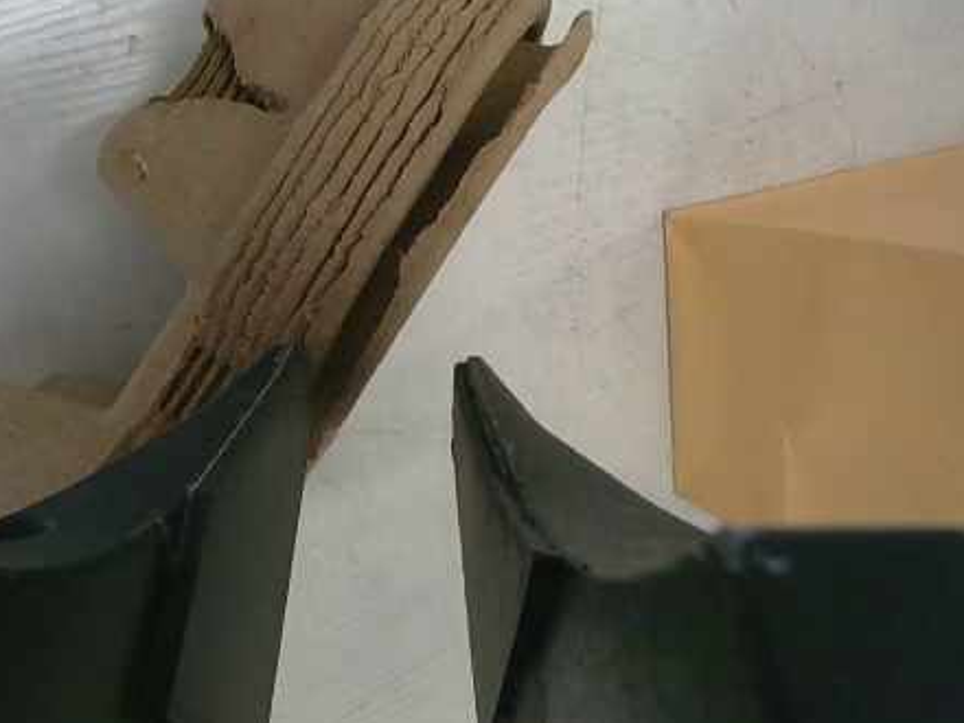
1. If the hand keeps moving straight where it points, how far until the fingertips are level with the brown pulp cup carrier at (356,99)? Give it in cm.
3.9 cm.
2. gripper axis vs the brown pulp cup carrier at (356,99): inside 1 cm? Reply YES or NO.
NO.
